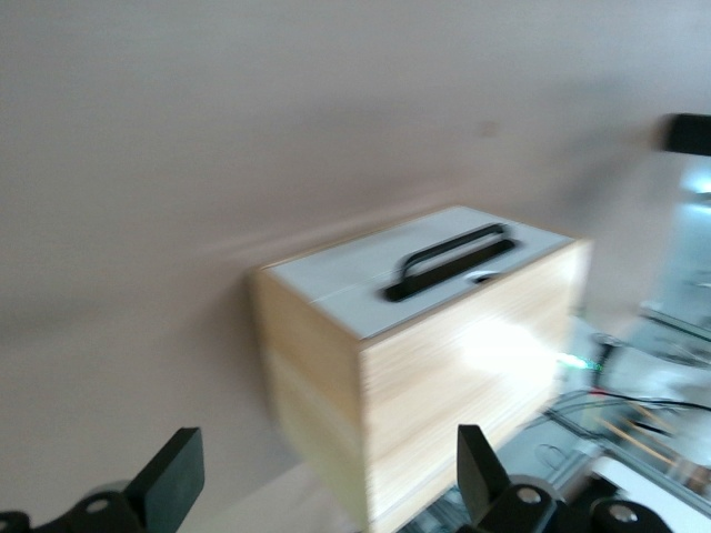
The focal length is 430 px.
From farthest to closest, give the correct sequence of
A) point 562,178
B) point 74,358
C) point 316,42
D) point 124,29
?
point 562,178 → point 316,42 → point 74,358 → point 124,29

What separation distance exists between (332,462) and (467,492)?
34.3 centimetres

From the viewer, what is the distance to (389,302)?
399 mm

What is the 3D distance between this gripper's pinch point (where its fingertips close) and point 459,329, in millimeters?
269

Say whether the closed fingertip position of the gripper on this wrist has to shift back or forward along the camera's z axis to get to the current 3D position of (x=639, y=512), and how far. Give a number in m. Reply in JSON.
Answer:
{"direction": "back", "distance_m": 0.071}

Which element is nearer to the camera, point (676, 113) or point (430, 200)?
point (430, 200)

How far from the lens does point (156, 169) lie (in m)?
0.391

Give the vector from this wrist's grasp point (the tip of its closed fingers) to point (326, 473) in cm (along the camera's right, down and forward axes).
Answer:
(-2.6, 16.1, 30.8)

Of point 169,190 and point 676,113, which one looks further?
point 676,113

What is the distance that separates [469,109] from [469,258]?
0.917 ft

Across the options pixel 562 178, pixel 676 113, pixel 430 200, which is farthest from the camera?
pixel 676 113

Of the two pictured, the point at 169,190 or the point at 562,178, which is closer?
the point at 169,190

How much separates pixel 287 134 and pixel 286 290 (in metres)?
0.168

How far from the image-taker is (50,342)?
1.254 ft

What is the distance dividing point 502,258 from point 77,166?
0.415 m

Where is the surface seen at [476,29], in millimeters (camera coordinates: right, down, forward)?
(159, -329, 581)

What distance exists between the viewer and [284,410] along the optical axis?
1.729 feet

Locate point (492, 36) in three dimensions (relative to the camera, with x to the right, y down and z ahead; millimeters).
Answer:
(190, -334, 606)

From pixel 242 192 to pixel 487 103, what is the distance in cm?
40.7

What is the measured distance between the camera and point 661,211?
4.440 ft

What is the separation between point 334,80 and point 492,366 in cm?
36.4

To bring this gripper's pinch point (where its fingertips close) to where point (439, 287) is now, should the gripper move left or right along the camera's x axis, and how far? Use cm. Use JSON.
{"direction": "right", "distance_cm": 8.9}

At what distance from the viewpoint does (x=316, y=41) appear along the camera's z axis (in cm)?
44.6

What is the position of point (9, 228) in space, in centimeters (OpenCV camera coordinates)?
(-27.7, -3.4, 33.8)

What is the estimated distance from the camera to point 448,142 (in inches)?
24.47

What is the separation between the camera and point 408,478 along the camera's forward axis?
43.9cm

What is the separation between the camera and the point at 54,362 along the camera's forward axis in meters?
0.390
